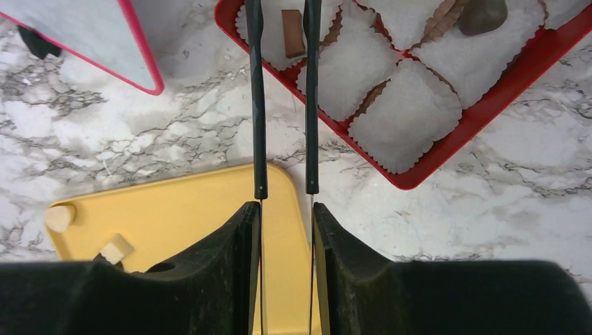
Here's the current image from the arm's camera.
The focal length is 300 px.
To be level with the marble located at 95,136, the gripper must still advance 156 millimetres.
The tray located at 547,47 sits 220 millimetres from the gripper's fingertips.
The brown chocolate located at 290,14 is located 176 millimetres from the end effector's fingertips.
